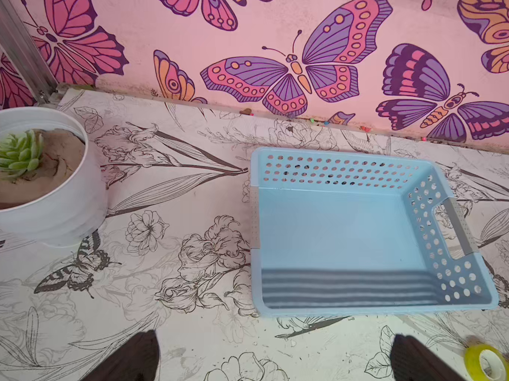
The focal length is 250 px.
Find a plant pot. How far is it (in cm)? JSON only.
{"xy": [55, 220], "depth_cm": 26.4}
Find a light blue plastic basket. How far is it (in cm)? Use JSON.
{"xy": [350, 252], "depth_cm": 38.2}
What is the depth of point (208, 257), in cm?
34.9
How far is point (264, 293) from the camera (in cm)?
33.4
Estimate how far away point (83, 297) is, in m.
0.302
